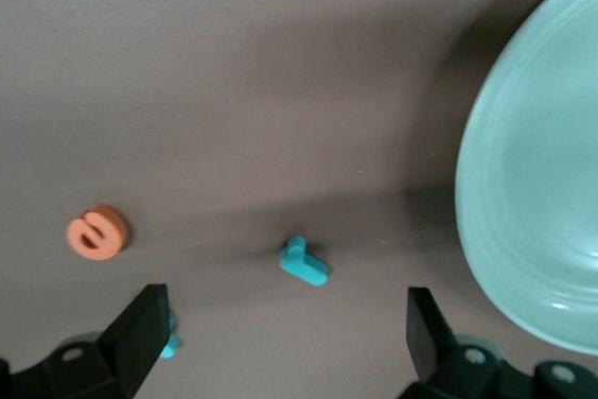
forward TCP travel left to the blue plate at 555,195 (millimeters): 30
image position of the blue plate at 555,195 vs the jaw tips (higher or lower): higher
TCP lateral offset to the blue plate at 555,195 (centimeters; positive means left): -12
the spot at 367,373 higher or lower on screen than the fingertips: lower
